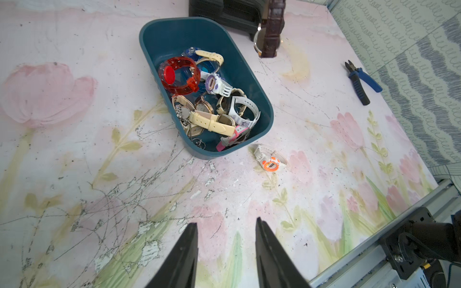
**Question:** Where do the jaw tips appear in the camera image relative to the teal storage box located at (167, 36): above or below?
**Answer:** below

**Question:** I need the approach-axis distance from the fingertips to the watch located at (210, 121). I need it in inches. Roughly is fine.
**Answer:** about 6 in

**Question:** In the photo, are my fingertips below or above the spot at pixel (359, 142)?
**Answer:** below

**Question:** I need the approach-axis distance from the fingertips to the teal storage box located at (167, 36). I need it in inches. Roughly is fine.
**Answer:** about 11 in

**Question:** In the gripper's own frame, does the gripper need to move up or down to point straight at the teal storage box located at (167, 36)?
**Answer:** up

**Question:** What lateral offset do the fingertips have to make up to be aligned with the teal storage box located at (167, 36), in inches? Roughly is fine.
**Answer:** left by 4 in

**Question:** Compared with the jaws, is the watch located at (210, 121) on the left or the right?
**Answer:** left

